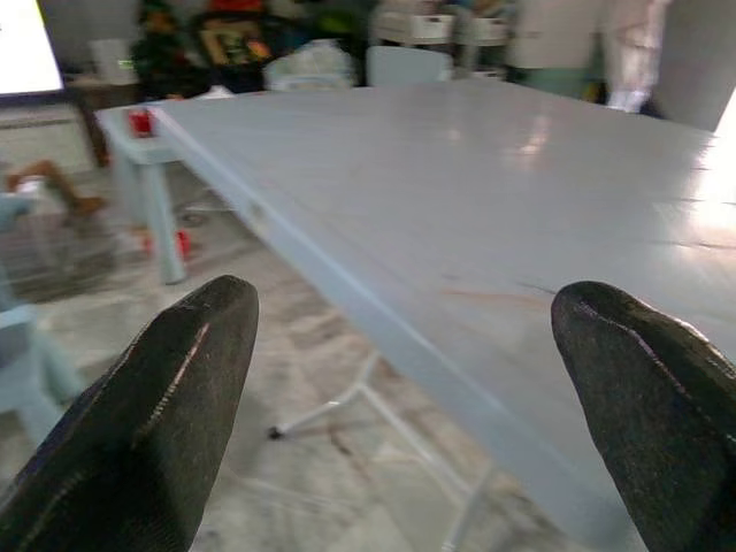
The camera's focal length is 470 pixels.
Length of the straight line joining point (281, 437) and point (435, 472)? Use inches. 13.8 in
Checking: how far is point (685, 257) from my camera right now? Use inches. 15.5 in
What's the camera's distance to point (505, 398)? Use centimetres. 24.4 cm
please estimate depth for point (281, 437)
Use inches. 41.6 in
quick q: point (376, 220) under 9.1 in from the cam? nope
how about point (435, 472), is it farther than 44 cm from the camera yep
